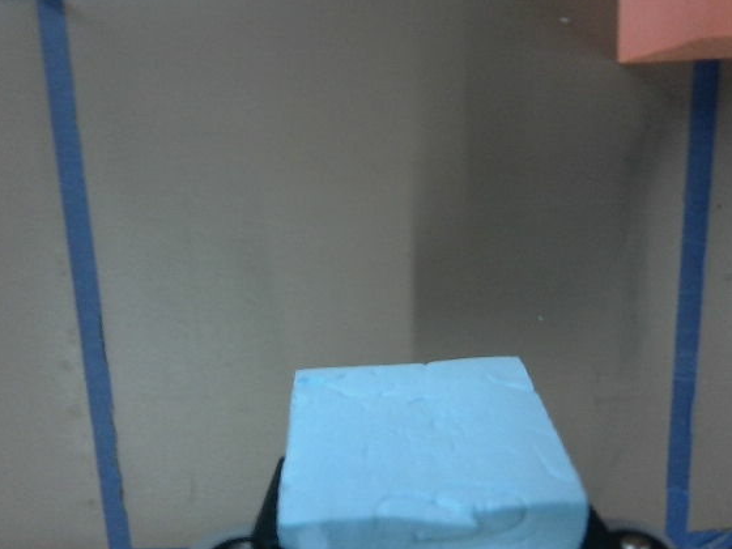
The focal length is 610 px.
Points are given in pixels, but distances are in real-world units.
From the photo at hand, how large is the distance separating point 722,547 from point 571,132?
19.6 centimetres

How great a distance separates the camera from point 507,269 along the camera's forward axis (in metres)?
0.243

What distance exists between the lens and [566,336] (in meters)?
0.248

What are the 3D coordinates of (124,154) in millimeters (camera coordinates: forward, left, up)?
(234, 93, 46)

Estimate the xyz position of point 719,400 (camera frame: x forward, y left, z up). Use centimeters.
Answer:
(25.4, -14.8, -5.3)

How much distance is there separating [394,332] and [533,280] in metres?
0.060

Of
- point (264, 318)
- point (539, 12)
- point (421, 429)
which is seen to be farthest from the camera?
point (264, 318)

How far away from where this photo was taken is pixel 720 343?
248 millimetres

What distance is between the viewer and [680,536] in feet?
0.875

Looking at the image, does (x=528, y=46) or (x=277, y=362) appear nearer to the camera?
(x=528, y=46)

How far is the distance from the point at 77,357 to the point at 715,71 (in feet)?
0.900

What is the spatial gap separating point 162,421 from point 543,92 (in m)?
0.203

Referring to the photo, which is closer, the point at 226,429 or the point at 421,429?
the point at 421,429

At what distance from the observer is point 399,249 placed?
0.791 feet

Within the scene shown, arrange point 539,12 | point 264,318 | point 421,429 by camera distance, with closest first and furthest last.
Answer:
point 421,429 < point 539,12 < point 264,318

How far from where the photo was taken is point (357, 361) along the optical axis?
25.1cm

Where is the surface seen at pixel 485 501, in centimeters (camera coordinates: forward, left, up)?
(11.7, -2.3, -4.4)

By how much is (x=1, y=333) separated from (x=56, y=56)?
0.113m

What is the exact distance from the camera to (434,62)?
0.226 metres

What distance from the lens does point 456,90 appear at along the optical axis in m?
0.228

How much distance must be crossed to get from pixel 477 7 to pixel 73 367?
21.4 centimetres

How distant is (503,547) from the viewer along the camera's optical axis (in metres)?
0.114
